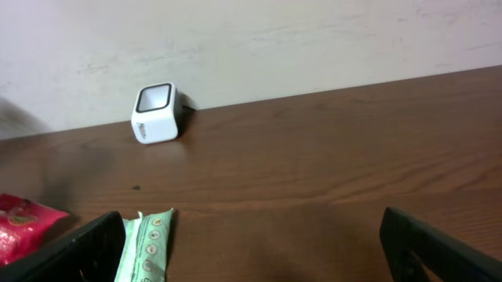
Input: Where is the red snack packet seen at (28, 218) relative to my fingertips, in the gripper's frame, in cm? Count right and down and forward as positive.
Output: (-28.5, 15.6, 18.0)
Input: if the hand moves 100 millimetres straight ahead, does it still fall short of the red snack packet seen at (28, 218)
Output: Yep
